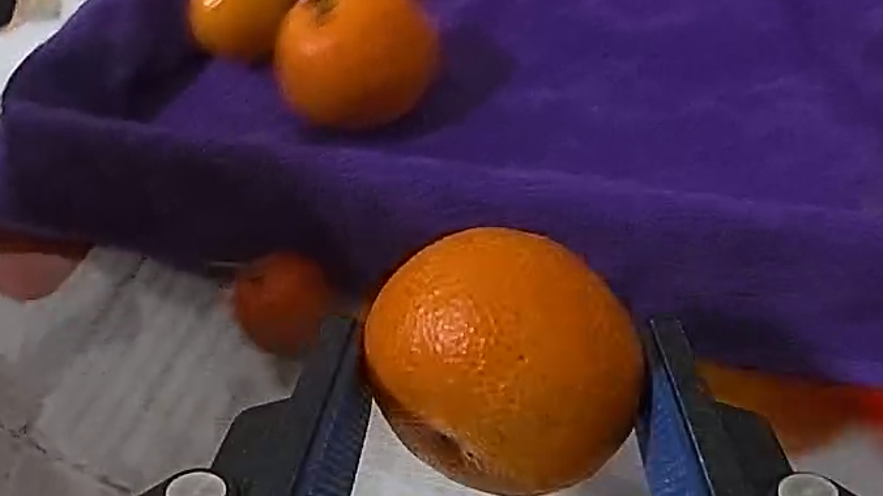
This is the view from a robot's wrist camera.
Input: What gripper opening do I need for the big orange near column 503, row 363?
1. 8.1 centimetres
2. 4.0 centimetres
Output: 2. 4.0 centimetres
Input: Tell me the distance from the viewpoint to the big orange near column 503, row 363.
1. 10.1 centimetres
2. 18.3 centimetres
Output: 1. 10.1 centimetres
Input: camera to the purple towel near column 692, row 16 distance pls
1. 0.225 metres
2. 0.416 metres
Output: 1. 0.225 metres
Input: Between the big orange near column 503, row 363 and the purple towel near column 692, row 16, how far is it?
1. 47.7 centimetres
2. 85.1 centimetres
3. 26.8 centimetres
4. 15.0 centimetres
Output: 4. 15.0 centimetres
